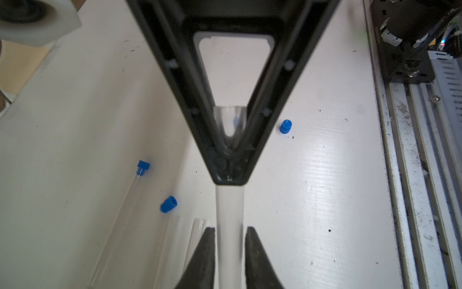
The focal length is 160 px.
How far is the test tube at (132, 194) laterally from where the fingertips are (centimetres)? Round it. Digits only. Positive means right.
-15
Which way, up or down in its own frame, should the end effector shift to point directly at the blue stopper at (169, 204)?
down
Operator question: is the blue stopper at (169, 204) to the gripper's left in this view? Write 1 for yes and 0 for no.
1
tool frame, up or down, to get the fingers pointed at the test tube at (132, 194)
down
